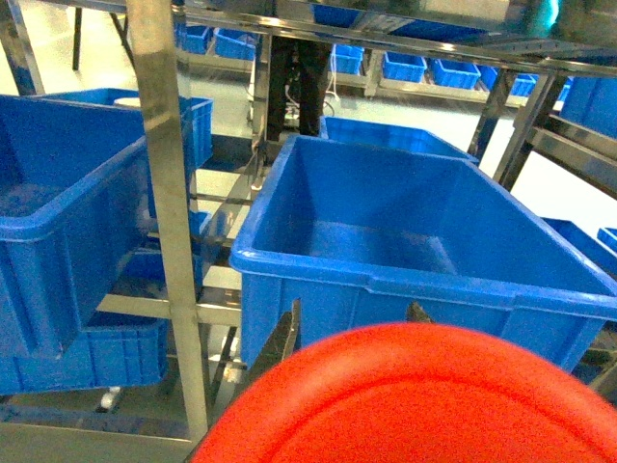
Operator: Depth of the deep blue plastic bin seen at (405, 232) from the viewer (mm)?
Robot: 809 millimetres
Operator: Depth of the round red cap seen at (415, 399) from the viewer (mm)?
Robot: 66 millimetres
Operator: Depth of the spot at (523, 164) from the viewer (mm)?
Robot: 1123 millimetres
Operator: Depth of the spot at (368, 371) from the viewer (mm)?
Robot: 68 millimetres
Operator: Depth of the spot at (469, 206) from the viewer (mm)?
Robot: 682 millimetres
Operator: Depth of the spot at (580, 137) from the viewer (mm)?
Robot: 940 millimetres
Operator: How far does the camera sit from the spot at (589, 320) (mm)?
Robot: 343 millimetres
